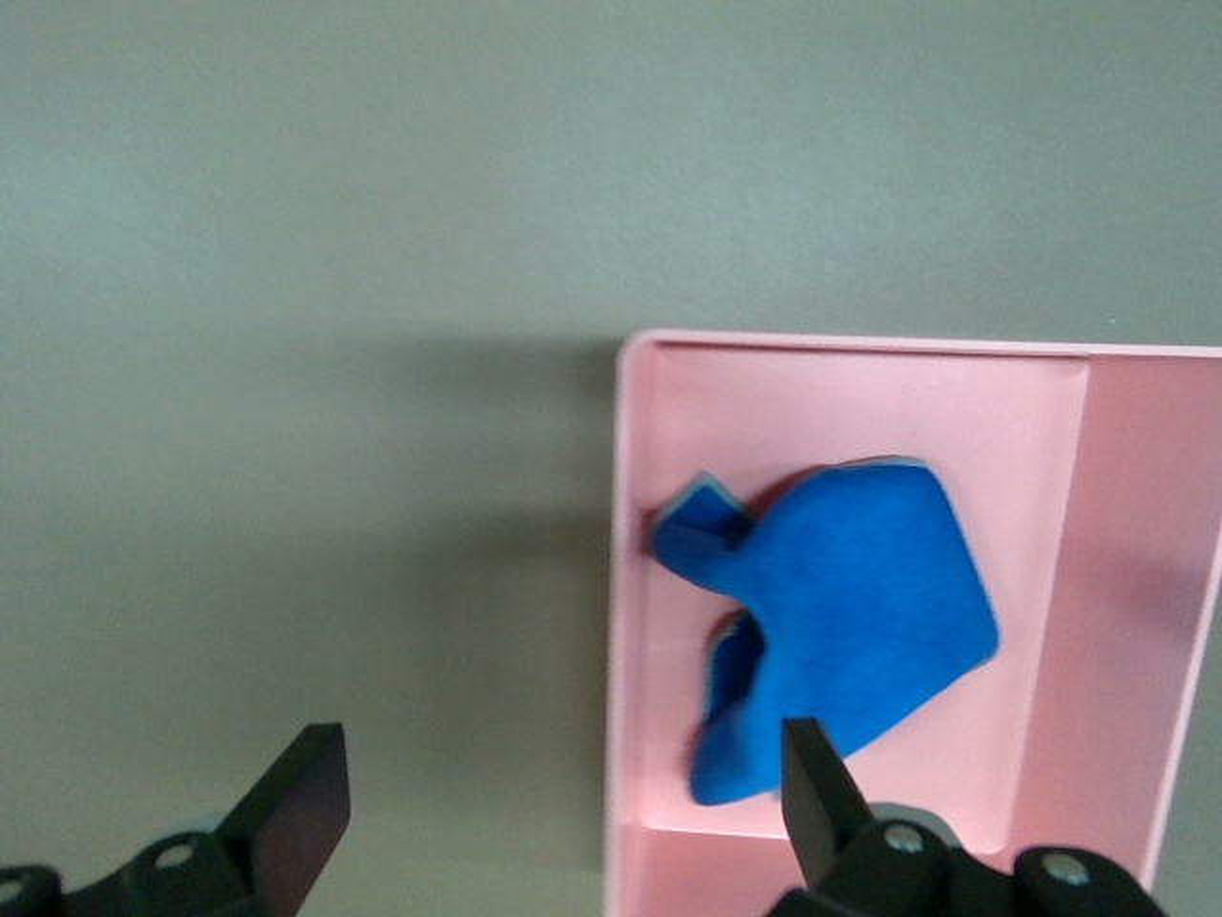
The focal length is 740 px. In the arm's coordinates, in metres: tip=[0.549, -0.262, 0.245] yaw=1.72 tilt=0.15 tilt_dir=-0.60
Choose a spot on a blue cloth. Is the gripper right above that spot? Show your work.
Blue cloth: at (854, 581)
Going straight down, the gripper lands at: (623, 522)
Error right in the image: about 0.113 m
Error up in the image: about -0.049 m
Image right, in the arm's axes = (cos(yaw), sin(yaw)) = (cos(1.72), sin(1.72)) = (-0.149, 0.989)
Image up, in the arm's axes = (-sin(yaw), cos(yaw)) = (-0.989, -0.149)
Move = error right * image right + error up * image up = 0.113 * (-0.149, 0.989) + (-0.049) * (-0.989, -0.149) = (0.032, 0.119) m
Goal = tip + move = (0.549, -0.262) + (0.032, 0.119) = (0.581, -0.143) m
Distance to move = sqrt(0.032^2 + 0.119^2) = 0.123 m
Lined up (within 0.02 m)? 0.123 >= 0.02, so no
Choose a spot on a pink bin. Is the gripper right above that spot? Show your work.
Pink bin: at (1075, 453)
Going straight down, the gripper lands at: (623, 522)
Error right in the image: about 0.233 m
Error up in the image: about 0.010 m
Image right, in the arm's axes = (cos(yaw), sin(yaw)) = (cos(1.72), sin(1.72)) = (-0.149, 0.989)
Image up, in the arm's axes = (-sin(yaw), cos(yaw)) = (-0.989, -0.149)
Move = error right * image right + error up * image up = 0.233 * (-0.149, 0.989) + 0.010 * (-0.989, -0.149) = (-0.045, 0.229) m
Goal = tip + move = (0.549, -0.262) + (-0.045, 0.229) = (0.504, -0.033) m
Distance to move = sqrt((-0.045)^2 + 0.229^2) = 0.233 m
Lined up (within 0.02 m)? 0.233 >= 0.02, so no
